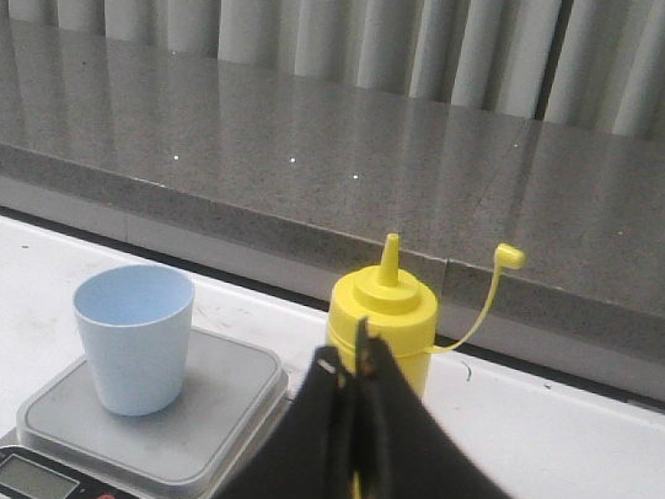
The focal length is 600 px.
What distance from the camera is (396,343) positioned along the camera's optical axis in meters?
0.327

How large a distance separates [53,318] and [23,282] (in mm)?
78

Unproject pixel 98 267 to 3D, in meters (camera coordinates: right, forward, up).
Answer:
(-0.251, 0.659, -0.019)

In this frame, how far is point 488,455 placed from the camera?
0.470 metres

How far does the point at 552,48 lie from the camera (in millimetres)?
1049

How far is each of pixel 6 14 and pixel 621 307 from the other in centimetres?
146.9

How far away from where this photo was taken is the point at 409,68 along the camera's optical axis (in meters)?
1.178

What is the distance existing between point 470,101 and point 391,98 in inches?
6.06

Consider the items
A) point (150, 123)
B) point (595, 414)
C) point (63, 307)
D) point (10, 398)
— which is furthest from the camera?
point (150, 123)

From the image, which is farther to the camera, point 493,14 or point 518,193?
point 493,14

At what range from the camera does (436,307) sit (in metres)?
0.349

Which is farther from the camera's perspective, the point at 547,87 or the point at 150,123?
the point at 547,87

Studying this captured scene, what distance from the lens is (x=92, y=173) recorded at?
0.662 meters

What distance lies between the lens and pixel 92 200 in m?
0.681

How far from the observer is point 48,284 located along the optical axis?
0.622 m

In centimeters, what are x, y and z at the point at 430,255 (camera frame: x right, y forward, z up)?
(9.0, 55.3, -0.5)

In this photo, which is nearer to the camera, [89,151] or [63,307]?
[63,307]

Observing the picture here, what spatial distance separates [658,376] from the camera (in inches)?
20.80

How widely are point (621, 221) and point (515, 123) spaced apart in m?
0.398

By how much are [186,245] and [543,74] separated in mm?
738

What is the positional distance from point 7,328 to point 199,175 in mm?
238

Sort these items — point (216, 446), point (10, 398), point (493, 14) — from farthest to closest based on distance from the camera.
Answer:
point (493, 14), point (10, 398), point (216, 446)

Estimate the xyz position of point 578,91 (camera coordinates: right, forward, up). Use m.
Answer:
(0.432, 1.054, 0.278)
